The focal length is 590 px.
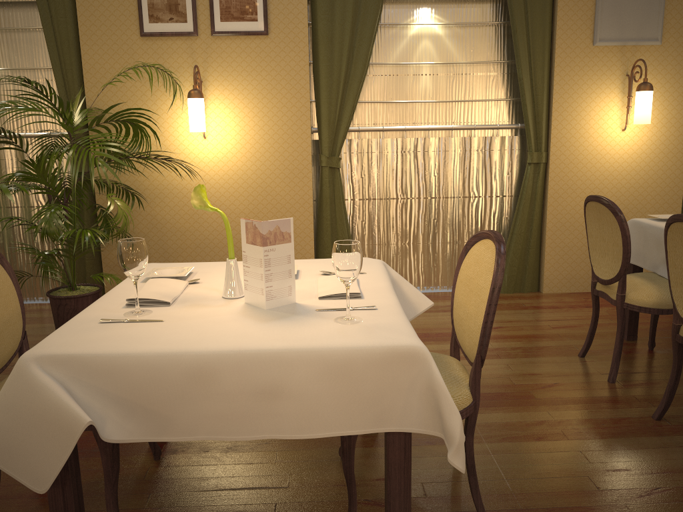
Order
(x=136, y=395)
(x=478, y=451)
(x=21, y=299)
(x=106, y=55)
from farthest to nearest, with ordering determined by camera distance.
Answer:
1. (x=106, y=55)
2. (x=478, y=451)
3. (x=21, y=299)
4. (x=136, y=395)

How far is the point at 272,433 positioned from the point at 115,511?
772 millimetres

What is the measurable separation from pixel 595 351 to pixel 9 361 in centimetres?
304

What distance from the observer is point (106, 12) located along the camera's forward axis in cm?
424

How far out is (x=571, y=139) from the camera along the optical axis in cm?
455

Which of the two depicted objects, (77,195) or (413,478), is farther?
(77,195)

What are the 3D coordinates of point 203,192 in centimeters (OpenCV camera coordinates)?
(-45, -21, 194)

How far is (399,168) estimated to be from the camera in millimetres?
4727

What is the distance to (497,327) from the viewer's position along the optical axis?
3.96 metres

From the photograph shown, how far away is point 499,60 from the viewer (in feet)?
15.2

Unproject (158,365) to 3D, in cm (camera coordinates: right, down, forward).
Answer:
(-46, 27, 148)

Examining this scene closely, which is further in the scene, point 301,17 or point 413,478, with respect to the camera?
point 301,17

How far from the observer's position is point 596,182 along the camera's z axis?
4629 mm

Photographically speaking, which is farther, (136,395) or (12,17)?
(12,17)

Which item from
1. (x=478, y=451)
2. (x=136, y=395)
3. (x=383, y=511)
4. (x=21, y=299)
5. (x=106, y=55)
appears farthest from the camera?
(x=106, y=55)

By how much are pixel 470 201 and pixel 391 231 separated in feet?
2.23

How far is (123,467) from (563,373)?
7.34ft

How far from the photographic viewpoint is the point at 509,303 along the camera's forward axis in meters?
4.51

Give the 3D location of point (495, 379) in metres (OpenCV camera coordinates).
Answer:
(0.81, 0.65, 3.12)

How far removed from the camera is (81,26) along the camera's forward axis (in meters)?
4.25

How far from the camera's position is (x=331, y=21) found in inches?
171

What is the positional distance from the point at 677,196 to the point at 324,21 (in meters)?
3.07

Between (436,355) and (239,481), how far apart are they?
0.88 metres
